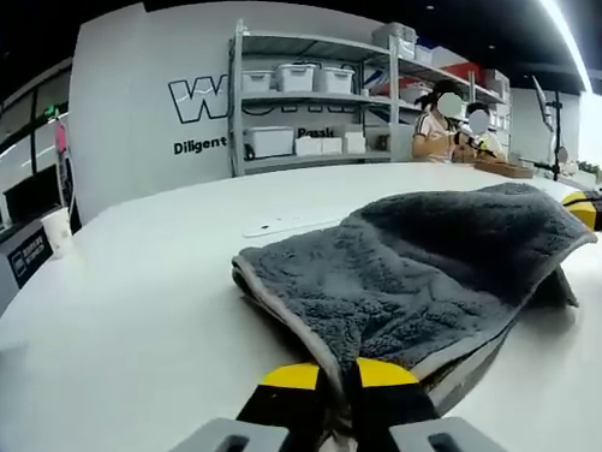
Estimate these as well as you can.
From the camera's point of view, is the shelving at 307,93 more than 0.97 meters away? Yep
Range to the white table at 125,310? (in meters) 0.191
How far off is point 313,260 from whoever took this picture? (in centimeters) 19.1
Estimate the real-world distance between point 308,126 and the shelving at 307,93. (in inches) 29.9
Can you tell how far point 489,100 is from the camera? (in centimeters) 321.5
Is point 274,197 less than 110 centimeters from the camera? Yep
